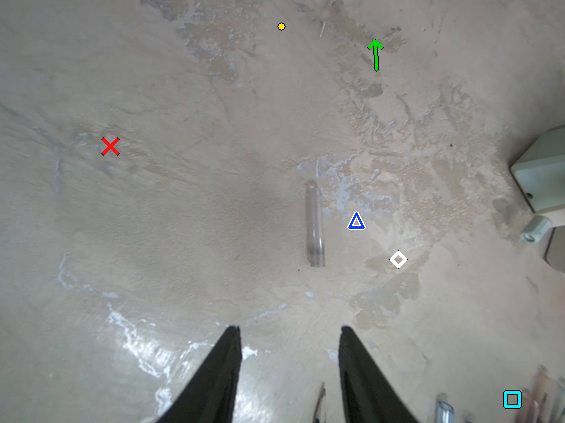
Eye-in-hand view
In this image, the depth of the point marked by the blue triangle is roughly 16.4 centimeters.
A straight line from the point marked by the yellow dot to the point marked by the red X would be 13.0 centimeters long.
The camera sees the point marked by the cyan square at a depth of 18.2 centimeters.
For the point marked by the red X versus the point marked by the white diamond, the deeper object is the point marked by the white diamond.
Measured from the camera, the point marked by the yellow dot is 16.0 centimeters away.
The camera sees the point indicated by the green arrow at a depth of 17.4 centimeters.
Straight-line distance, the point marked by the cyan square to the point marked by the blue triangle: 18.6 centimeters.
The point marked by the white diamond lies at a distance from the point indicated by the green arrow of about 15.4 centimeters.
